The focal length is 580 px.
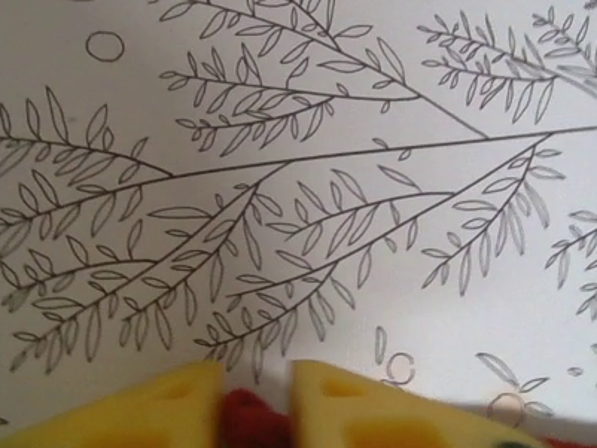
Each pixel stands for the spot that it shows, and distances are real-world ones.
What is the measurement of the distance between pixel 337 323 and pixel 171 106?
0.05 m

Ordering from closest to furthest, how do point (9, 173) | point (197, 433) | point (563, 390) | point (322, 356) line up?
point (197, 433), point (9, 173), point (322, 356), point (563, 390)

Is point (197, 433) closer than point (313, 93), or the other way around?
point (197, 433)

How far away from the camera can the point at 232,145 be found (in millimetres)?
105

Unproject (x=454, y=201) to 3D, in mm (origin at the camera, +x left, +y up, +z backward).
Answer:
(-32, 5, -122)

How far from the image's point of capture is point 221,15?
0.341ft

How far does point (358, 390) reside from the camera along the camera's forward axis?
0.08m

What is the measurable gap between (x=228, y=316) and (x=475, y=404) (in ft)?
0.18

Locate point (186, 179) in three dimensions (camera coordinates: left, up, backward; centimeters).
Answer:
(2.0, 0.8, -10.2)

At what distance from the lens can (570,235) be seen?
13.3 centimetres

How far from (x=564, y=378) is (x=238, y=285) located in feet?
0.25

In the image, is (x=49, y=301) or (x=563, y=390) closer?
(x=49, y=301)

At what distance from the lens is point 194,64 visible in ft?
0.34

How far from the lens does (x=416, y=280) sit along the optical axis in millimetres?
119

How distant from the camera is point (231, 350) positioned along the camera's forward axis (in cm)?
10.5

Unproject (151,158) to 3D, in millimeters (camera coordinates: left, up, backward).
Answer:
(26, 11, -100)

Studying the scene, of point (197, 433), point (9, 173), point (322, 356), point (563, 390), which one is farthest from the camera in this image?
point (563, 390)

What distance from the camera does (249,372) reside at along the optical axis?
106 mm

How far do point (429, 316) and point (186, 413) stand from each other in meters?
0.06

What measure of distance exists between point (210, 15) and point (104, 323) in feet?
0.19

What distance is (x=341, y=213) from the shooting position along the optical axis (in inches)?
4.44
